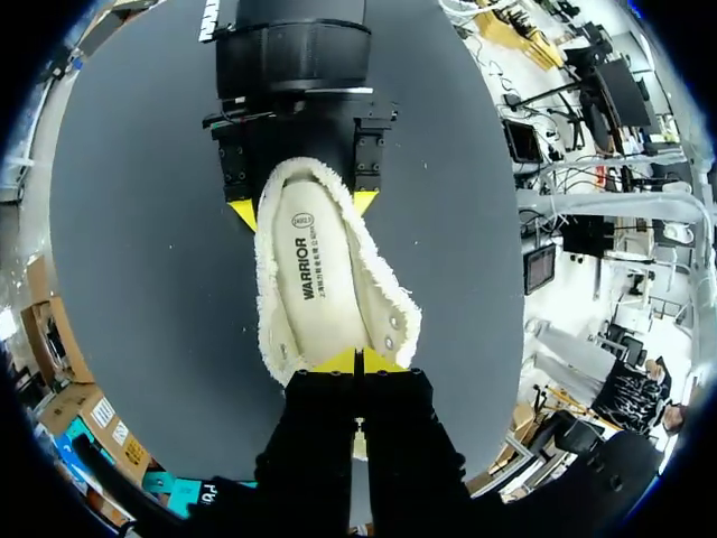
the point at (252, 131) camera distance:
17.8 cm
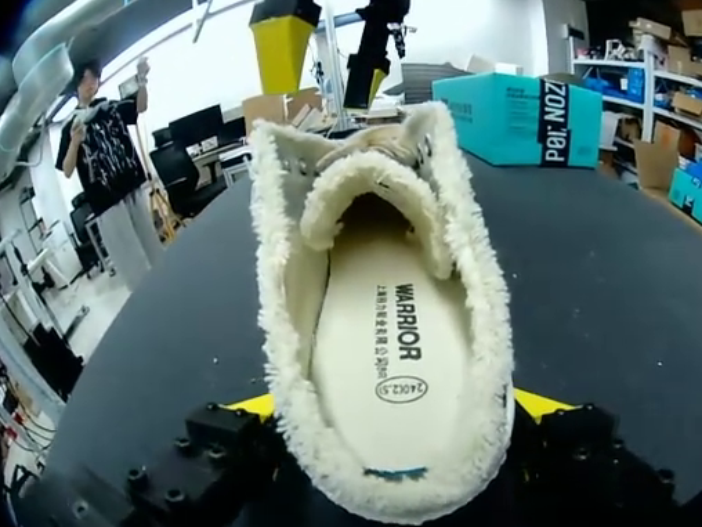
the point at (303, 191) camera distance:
12.9 cm
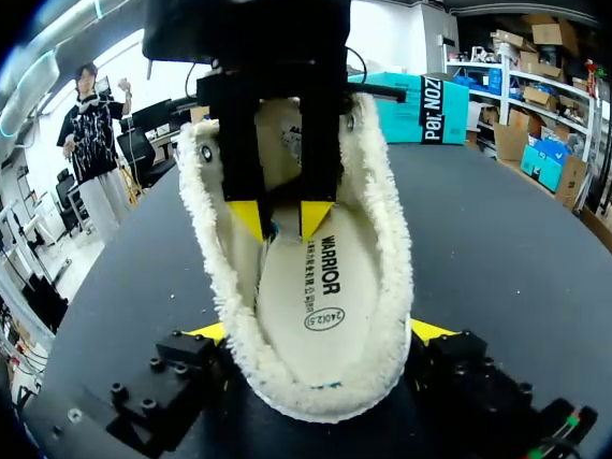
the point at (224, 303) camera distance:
7.4 cm
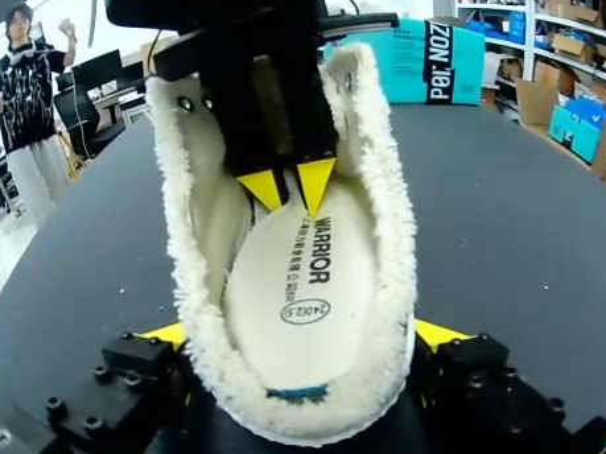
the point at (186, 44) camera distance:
9.5 cm
